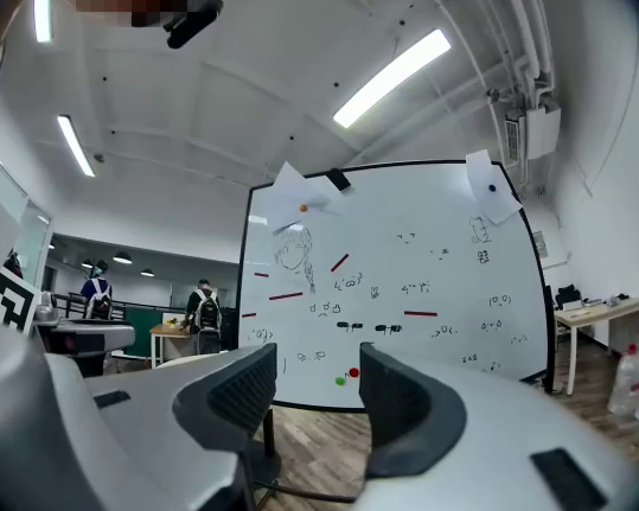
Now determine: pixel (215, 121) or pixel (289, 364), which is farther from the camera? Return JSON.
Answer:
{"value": "pixel (215, 121)"}
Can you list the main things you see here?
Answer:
There is a whiteboard with drawings, papers and magnets on it, a gripper in front, tables, two people with backpacks, a plastic bottle and ceiling lights.
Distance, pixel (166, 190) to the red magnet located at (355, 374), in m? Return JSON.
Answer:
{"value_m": 4.38}
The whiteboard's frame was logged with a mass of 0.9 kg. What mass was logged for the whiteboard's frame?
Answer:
The logged mass of the whiteboard's frame is 0.9 kg.
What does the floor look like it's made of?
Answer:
Wood or wood-look planks
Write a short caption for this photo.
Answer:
A gripper faces a large whiteboard covered in doodles and magnets in a bright workspace.
